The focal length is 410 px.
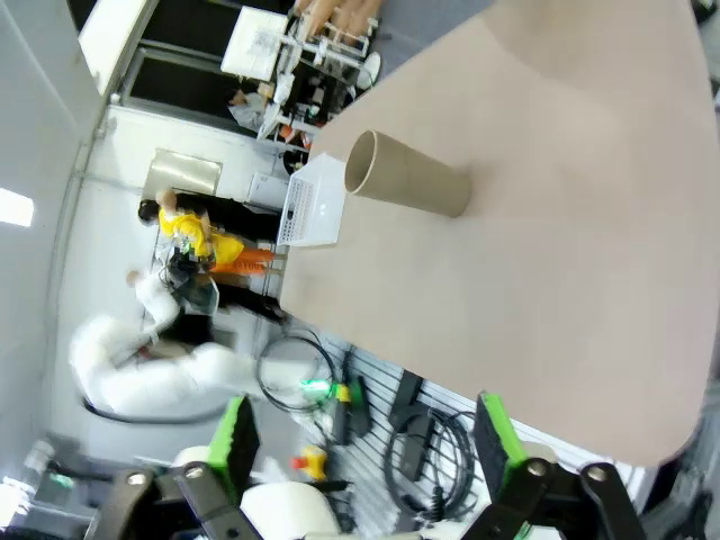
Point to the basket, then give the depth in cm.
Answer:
[313,203], 111.3 cm

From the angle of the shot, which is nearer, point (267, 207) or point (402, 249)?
point (402, 249)

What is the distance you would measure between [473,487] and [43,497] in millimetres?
4389

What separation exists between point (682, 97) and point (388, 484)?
0.794 meters

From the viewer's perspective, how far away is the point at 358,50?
10.891 feet

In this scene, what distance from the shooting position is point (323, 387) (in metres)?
1.089

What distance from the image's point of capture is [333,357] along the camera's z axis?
1136 millimetres

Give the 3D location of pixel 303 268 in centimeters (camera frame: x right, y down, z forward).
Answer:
(-16.2, -4.1, 111.0)

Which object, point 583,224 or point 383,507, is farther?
point 383,507

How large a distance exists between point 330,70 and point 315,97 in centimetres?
43.2

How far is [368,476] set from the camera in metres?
0.875

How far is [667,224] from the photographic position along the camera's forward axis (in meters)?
0.274

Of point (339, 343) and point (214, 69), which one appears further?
point (214, 69)

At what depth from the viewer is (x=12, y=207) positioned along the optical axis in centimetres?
207.2

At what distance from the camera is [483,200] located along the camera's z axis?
0.502m

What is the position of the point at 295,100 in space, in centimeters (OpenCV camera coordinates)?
(-51.9, -141.3, 291.8)

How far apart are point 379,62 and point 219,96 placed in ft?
6.497

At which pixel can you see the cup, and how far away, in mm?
(404, 181), 483 mm

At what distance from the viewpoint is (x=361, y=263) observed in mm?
786
